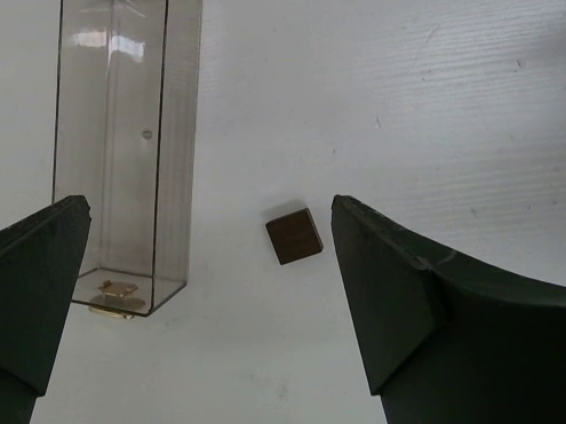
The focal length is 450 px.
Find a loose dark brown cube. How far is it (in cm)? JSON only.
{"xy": [294, 234], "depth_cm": 29.9}
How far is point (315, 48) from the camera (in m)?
0.303
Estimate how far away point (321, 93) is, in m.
0.303
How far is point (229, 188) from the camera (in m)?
0.324
